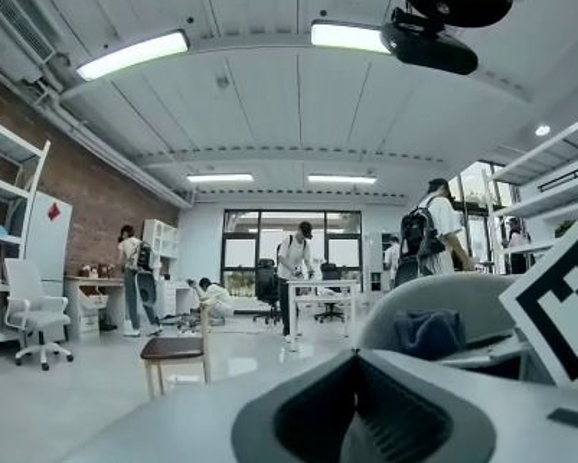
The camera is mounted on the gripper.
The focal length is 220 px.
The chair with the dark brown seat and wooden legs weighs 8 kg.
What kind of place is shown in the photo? It is a bright indoor workspace with a brick wall, desks, chairs and shelves.
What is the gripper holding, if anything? Nothing that can be seen
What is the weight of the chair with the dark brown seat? The chair with the dark brown seat weighs 8 kg.
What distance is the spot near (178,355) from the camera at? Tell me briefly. Roughly 3.4 feet from the viewpoint.
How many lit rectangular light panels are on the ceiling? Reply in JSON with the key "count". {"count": 4}
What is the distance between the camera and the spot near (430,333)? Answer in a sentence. It's roughly 0.5 feet from the lens.
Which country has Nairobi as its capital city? Kenya
